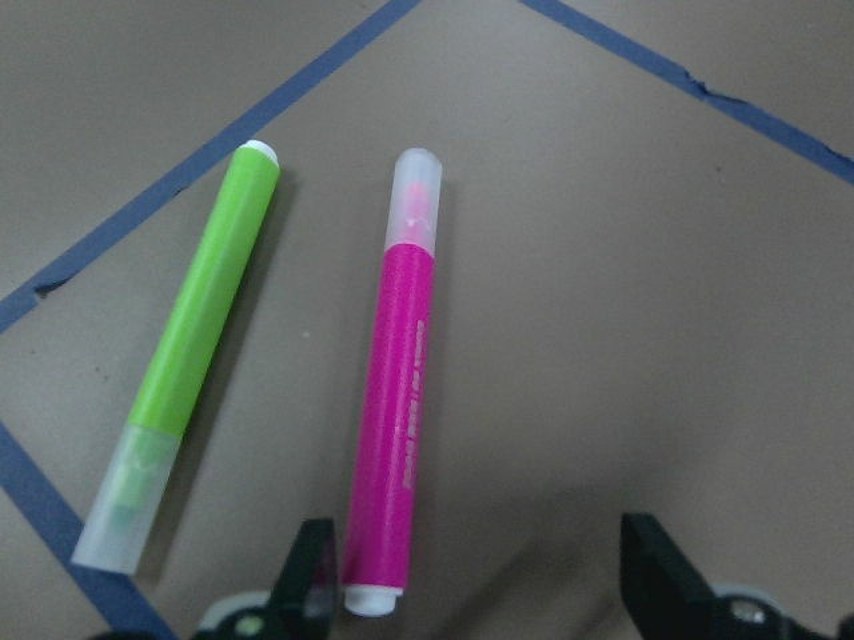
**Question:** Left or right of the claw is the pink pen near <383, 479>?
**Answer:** Left, no doubt.

